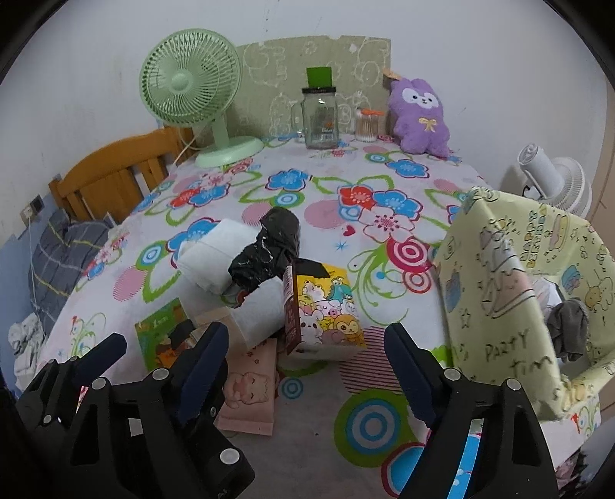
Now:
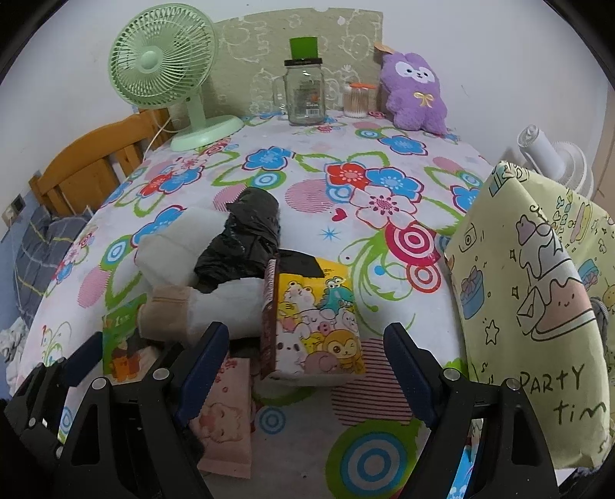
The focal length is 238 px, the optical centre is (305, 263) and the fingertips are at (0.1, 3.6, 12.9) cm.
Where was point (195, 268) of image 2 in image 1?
[229, 269]
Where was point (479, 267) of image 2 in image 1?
[457, 270]
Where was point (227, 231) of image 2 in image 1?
[259, 242]
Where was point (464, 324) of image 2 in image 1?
[448, 316]
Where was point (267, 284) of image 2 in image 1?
[287, 284]
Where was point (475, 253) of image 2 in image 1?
[454, 259]
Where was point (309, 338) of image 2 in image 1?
[322, 320]
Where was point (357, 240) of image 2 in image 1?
[363, 251]
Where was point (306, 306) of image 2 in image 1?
[319, 298]
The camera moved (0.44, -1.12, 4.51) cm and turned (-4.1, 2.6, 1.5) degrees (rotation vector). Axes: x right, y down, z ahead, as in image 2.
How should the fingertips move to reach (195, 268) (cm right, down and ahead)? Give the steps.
Match in image 1: (229, 269)
Lens distortion: too large to triangulate
Depth by eye ≈ 15.0 cm
Right of the camera ≈ -7.5 cm
Down from the camera ≈ 0.4 cm
From the fingertips = (right, down, depth) - fingertips = (-7.5, 0.4, 15.0) - (0.1, 3.6, 12.9) = (-7.6, -3.2, 2.1) cm
Between the fingers? no
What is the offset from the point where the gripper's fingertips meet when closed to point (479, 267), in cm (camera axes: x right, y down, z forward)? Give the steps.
Match in image 1: (457, 270)
Lens distortion: too large to triangulate
Depth by eye ≈ 11.2 cm
Right of the camera ≈ 10.2 cm
Down from the camera ≈ 0.3 cm
From the fingertips = (right, down, depth) - fingertips = (10.2, 0.3, 11.2) - (0.1, 3.6, 12.9) = (10.1, -3.3, -1.7) cm
Between the fingers? no
